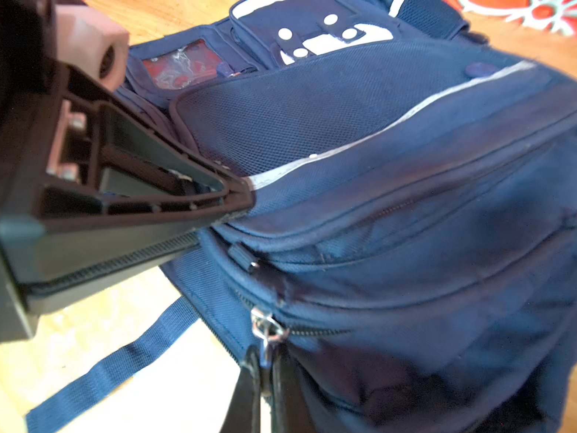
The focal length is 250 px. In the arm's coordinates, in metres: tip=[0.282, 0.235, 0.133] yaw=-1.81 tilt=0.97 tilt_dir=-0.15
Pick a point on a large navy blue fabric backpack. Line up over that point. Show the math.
Large navy blue fabric backpack: at (475, 207)
Going straight down, the gripper lands at: (264, 355)
Gap right in the image ≈ 0.111 m
Gap up in the image ≈ 0.064 m
Image right, in the arm's axes = (cos(yaw), sin(yaw)) = (cos(-1.81), sin(-1.81)) = (-0.237, -0.972)
Image up, in the arm's axes = (-sin(yaw), cos(yaw)) = (0.972, -0.237)
Move = gap right × image right + gap up × image up = 0.111 × (-0.237, -0.972) + 0.064 × (0.972, -0.237) = (0.036, -0.123) m
Target = tip + move = (0.282, 0.235) + (0.036, -0.123) = (0.318, 0.112) m
Distance to move = √(0.036² + (-0.123)²) = 0.128 m
Lined up already (within 0.02 m)? 0.128 ≥ 0.02, so no
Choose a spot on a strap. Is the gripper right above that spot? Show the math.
Strap: at (116, 368)
Going straight down, the gripper lands at: (264, 355)
Gap right in the image ≈ -0.137 m
Gap up in the image ≈ -0.007 m
Image right, in the arm's axes = (cos(yaw), sin(yaw)) = (cos(-1.81), sin(-1.81)) = (-0.237, -0.972)
Image up, in the arm's axes = (-sin(yaw), cos(yaw)) = (0.972, -0.237)
Move = gap right × image right + gap up × image up = -0.137 × (-0.237, -0.972) + (-0.007) × (0.972, -0.237) = (0.026, 0.135) m
Target = tip + move = (0.282, 0.235) + (0.026, 0.135) = (0.308, 0.370) m
Distance to move = √(0.026² + 0.135²) = 0.137 m
Lined up (within 0.02 m)? 0.137 ≥ 0.02, so no
